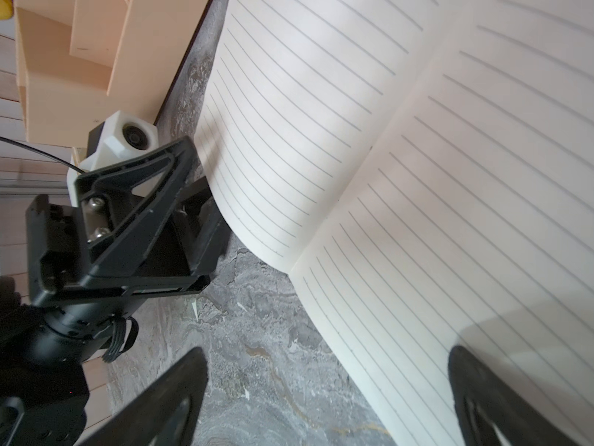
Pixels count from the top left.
(1) Figure out the three-component gripper-frame offset to the page @ 317,67. Give it in cm. Count right and up and forward as positive.
Solution: [-0.7, 9.5, 6.4]
(2) Would a 7 centimetres advance of the TCP along its approach vector fall short of the notebook @ 451,157?
Solution: no
(3) is the notebook @ 451,157 left of the jaws
Solution: no
(4) To aim straight at the notebook @ 451,157, how far up or down in the gripper frame should the gripper travel? Give it in cm. Count up as positive.
Solution: 6.5
